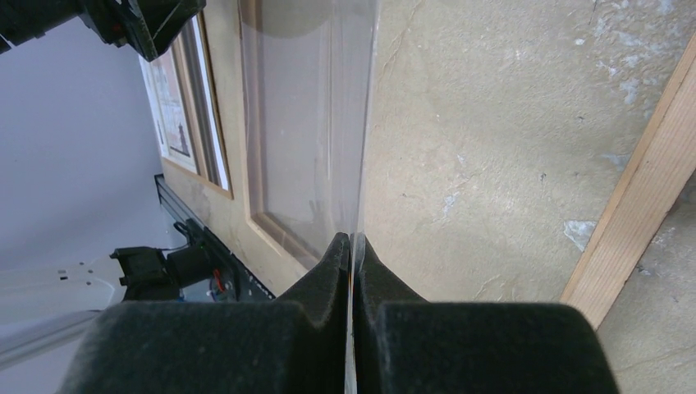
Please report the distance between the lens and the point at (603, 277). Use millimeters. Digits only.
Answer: 165
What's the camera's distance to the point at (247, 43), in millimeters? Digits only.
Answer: 345
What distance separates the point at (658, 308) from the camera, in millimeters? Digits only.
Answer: 152
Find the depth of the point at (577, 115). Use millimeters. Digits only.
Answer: 155
